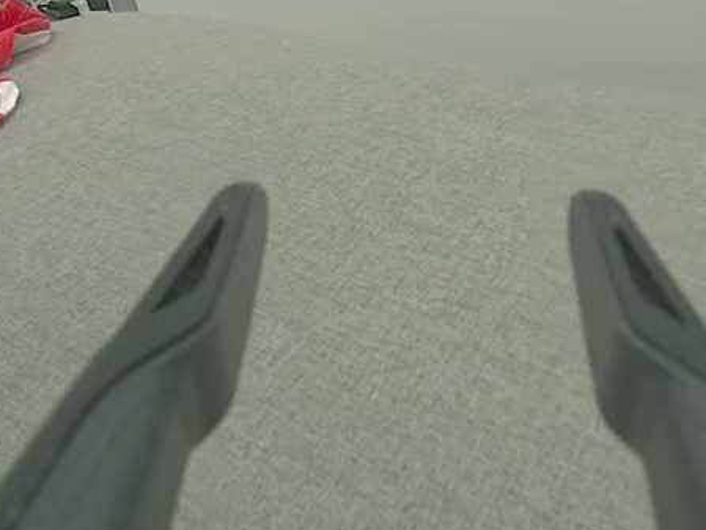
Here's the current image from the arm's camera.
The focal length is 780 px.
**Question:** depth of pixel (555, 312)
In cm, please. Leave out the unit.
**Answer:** 24.2

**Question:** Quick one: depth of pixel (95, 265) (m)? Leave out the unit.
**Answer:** 0.309

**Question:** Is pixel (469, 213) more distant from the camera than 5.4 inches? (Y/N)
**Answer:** Y.

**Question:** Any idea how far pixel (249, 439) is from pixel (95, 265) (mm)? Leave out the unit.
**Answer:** 117

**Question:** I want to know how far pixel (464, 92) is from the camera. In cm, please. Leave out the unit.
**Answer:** 38.4

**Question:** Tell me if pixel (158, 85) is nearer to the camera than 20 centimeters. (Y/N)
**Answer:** N.

